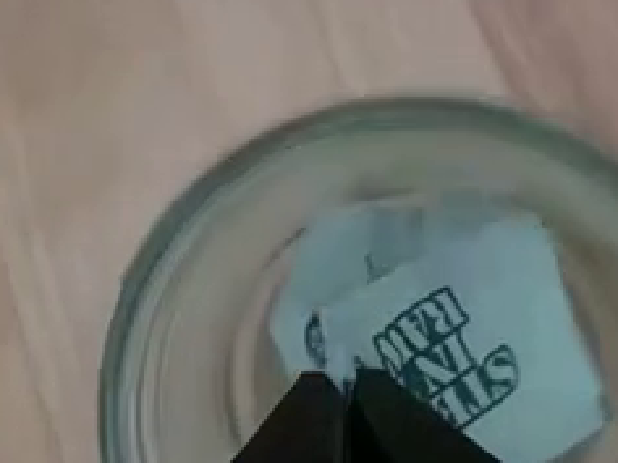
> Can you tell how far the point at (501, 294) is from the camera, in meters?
0.107 m
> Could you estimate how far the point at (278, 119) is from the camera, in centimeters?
15.0 cm
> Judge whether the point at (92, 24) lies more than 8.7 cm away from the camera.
yes
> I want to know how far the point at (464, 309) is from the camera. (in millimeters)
107 mm
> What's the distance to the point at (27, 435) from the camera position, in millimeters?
152 mm
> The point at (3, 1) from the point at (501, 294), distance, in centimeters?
11.0 cm
